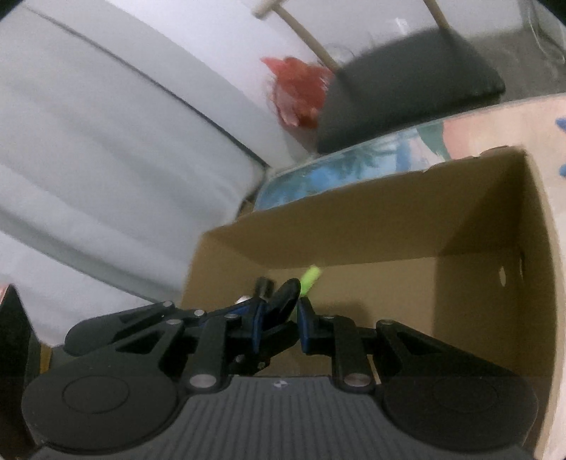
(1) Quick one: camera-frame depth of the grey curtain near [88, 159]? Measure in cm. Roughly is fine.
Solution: 80 centimeters
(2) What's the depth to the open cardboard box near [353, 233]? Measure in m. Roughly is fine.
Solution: 0.20 meters
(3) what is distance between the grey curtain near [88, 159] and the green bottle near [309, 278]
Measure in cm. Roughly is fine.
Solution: 100 centimeters
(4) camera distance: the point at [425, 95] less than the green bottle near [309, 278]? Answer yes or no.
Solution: no
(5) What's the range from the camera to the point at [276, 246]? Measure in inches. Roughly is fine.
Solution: 10 inches
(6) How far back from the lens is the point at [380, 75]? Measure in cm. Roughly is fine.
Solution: 44 centimeters
